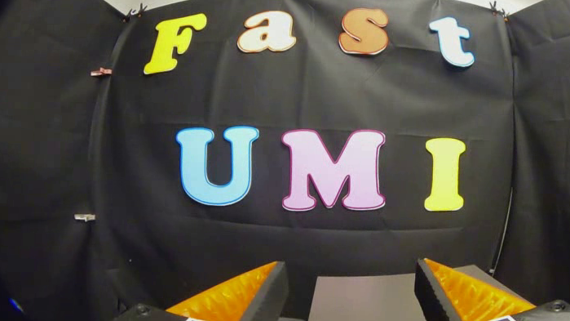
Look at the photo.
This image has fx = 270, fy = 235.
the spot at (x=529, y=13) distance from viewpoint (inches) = 25.3
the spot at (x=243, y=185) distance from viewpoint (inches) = 37.9
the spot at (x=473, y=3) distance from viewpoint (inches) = 34.4
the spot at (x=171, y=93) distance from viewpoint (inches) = 41.2
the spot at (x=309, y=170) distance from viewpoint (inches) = 36.9
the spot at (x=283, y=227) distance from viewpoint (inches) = 36.3
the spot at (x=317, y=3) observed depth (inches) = 38.7
